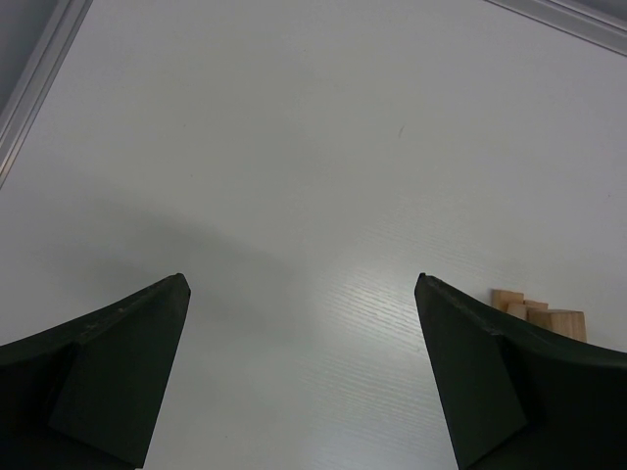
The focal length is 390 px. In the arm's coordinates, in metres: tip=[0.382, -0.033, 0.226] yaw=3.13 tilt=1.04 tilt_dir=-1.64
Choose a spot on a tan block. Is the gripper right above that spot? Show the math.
Tan block: pixel (502, 298)
Going straight down, the gripper lands at: (285, 293)
Offset right in the picture ≈ 0.207 m
Offset up in the picture ≈ -0.007 m
Picture right, in the arm's axes = (cos(yaw), sin(yaw)) = (cos(3.13), sin(3.13)) = (-1.000, 0.012)
Picture up, in the arm's axes = (-sin(yaw), cos(yaw)) = (-0.012, -1.000)
Move = offset right × picture right + offset up × picture up = 0.207 × (-1.000, 0.012) + (-0.007) × (-0.012, -1.000) = (-0.207, 0.009) m
New position = tip + move = (0.382, -0.033) + (-0.207, 0.009) = (0.175, -0.024) m
Length of the move = √((-0.207)² + 0.009²) = 0.207 m
Lined up (within 0.02 m)? 0.207 ≥ 0.02, so no
